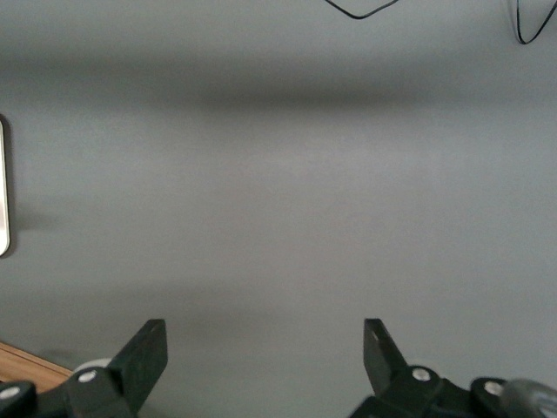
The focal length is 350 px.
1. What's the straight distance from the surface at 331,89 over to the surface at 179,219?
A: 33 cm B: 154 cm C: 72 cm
A: 33 cm
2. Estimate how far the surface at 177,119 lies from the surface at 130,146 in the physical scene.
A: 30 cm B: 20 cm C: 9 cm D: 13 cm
C: 9 cm
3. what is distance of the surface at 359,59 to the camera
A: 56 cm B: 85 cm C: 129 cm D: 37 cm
A: 56 cm
